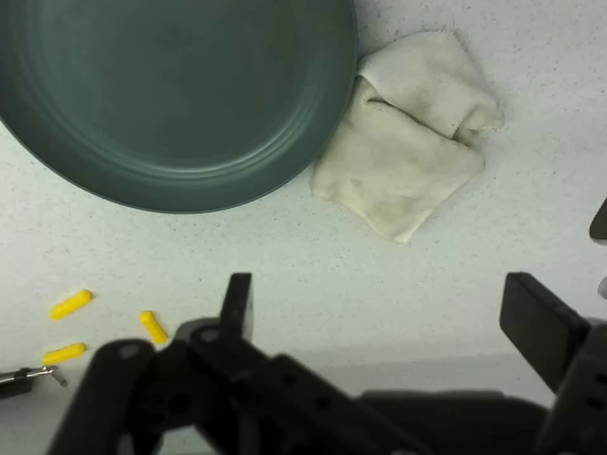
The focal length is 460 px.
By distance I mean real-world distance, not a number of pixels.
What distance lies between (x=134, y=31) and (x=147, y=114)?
0.062 meters

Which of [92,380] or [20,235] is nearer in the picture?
[92,380]

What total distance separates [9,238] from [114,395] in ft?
1.349

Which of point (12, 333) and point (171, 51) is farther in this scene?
point (12, 333)

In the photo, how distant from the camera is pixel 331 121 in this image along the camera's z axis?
35.4 cm

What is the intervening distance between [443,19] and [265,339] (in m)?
0.409

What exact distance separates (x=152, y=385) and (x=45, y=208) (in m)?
0.368

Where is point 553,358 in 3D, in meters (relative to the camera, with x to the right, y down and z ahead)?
(0.069, 0.036, 0.131)

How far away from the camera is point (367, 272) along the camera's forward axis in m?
0.520

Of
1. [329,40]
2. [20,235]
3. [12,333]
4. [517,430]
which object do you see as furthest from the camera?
[12,333]

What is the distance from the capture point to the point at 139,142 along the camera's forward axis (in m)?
0.371

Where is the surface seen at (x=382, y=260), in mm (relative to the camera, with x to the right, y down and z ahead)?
(86, 36, 510)

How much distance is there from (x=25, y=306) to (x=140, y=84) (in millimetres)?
302

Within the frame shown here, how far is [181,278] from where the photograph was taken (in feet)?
1.613

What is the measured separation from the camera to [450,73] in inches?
13.83

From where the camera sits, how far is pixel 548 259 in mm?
545

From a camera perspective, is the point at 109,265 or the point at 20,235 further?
the point at 109,265

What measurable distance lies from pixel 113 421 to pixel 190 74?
30.0 centimetres

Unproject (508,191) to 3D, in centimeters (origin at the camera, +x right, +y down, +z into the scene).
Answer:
(20.1, -3.6, 46.4)

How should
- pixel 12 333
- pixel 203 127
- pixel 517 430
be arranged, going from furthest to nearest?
pixel 12 333
pixel 203 127
pixel 517 430

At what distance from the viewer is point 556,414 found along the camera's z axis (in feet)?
0.268

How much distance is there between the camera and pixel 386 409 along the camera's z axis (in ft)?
0.300

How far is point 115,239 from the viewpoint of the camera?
17.46 inches
